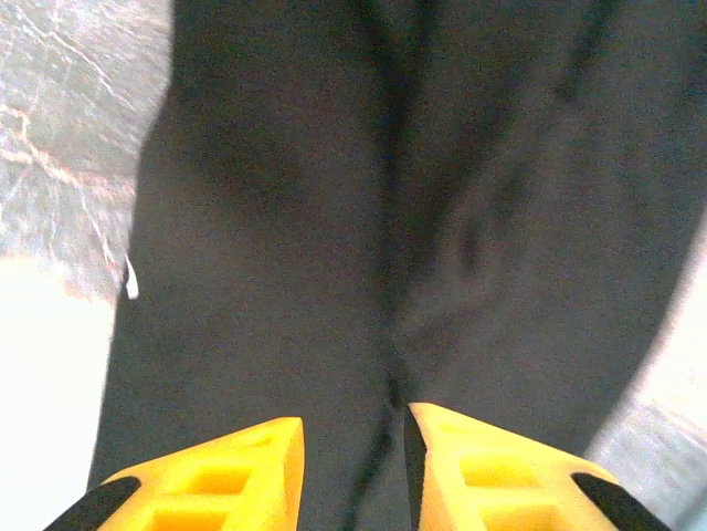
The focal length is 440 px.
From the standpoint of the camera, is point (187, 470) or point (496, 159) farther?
point (496, 159)

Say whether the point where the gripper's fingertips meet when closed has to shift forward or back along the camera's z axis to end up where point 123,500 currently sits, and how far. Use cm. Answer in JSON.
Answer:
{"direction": "back", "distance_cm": 3.3}

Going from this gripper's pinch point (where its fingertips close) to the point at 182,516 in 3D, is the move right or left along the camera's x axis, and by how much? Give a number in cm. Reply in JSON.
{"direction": "left", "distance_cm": 2.4}

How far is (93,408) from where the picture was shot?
0.419 ft

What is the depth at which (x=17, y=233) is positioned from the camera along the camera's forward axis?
10.5 centimetres

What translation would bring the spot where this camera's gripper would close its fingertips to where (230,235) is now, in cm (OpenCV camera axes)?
(-3.6, -4.4, 3.3)

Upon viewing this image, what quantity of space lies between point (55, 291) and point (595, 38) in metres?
0.196

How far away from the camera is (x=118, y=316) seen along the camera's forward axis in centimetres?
12.2

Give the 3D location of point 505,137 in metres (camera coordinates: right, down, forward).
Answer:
(0.057, -0.047, 0.157)

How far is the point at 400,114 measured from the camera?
0.136 meters

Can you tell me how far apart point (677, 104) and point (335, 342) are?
184mm

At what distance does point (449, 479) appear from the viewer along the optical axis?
0.063m

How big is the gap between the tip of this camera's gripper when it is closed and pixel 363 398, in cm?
8.2

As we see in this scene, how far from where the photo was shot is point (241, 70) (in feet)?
0.370

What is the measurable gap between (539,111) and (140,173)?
0.451ft

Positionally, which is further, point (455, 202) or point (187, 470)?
point (455, 202)

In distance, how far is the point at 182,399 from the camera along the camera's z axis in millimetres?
139

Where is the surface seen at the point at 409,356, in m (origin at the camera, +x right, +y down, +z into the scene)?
(0.025, 0.036, 0.175)

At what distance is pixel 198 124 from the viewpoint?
0.113 m

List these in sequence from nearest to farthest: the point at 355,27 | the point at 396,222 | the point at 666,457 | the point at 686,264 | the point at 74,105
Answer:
the point at 74,105 → the point at 355,27 → the point at 396,222 → the point at 686,264 → the point at 666,457

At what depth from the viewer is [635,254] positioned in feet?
0.716

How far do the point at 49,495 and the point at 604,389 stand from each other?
0.272 metres

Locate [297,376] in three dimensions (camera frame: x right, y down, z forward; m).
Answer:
(-0.018, 0.039, 0.156)

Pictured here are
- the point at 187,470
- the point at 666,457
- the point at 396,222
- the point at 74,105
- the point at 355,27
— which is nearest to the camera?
the point at 187,470

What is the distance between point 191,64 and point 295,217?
4.9cm

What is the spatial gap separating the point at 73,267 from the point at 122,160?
0.101ft

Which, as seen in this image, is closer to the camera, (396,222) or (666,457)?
(396,222)
